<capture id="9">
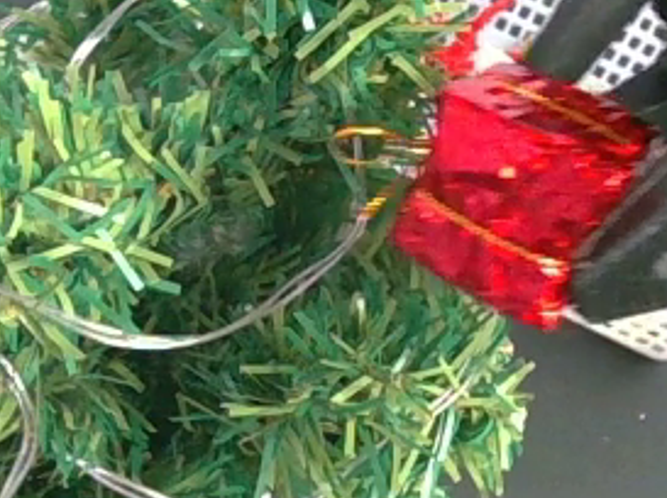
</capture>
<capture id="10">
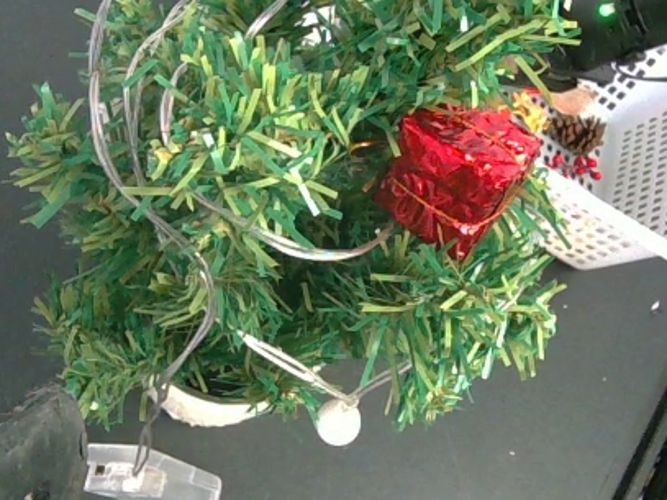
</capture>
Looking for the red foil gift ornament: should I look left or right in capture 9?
right
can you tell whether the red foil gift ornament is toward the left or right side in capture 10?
right
